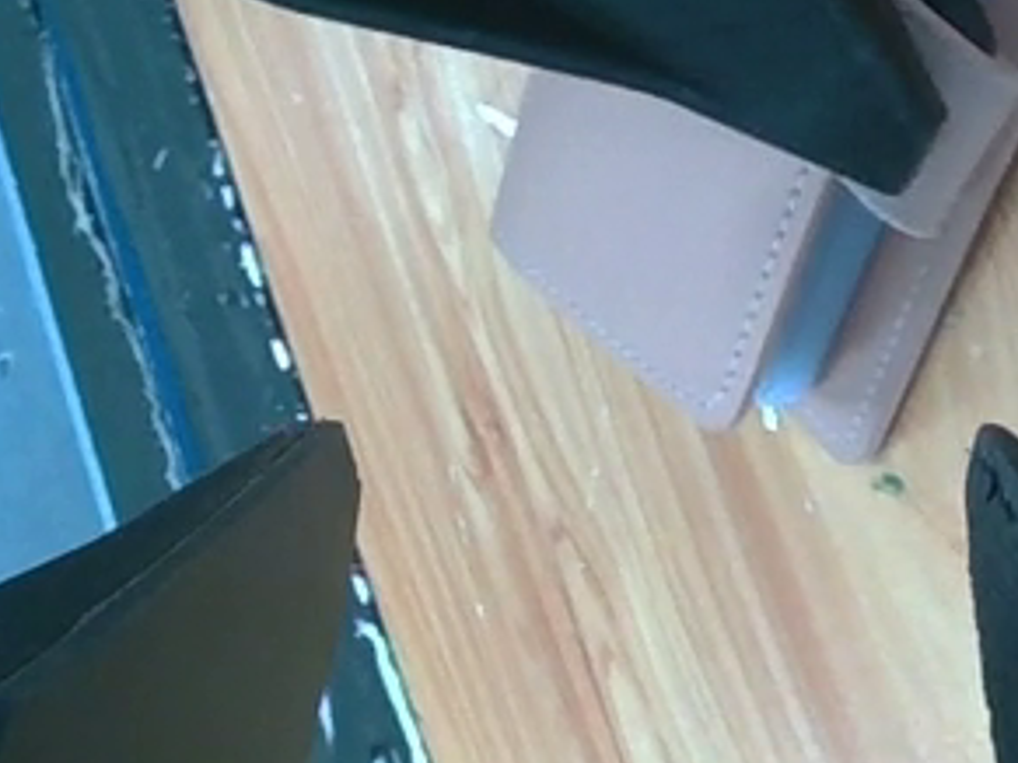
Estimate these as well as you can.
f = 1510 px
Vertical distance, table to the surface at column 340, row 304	0.0cm.
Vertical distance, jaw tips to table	7.0cm.
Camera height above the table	16.5cm.
